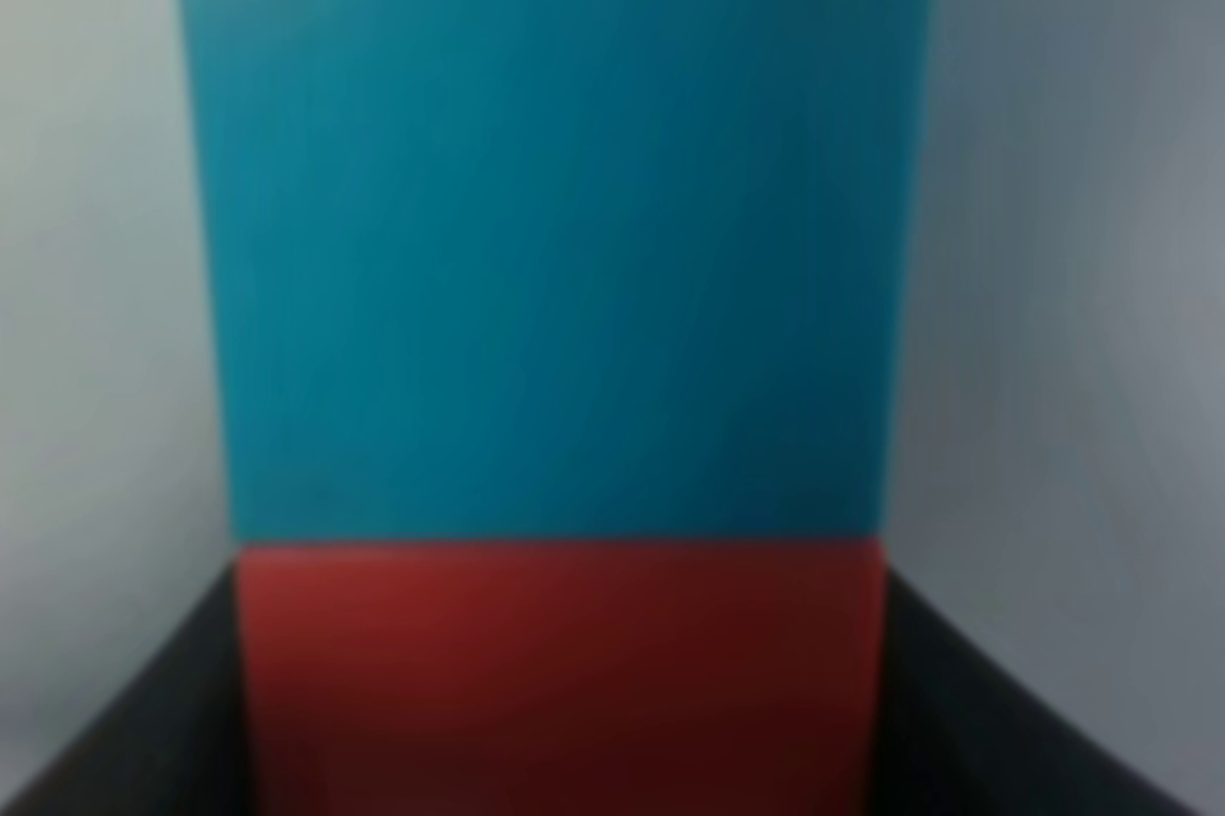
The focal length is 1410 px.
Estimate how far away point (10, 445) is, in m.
0.129
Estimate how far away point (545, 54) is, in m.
0.085
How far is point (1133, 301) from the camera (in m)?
0.129
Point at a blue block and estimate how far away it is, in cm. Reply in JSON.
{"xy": [552, 189], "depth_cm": 8.8}
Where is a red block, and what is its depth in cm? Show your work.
Position in the image: (563, 680)
Endpoints: (242, 676), (877, 676)
Size in pixels = 877 - 242 = 635 px
Actual size ~ 4.6 cm
Depth = focal length * actual size / size in pixels = 1410 * 4.6 / 635 = 10.2 cm
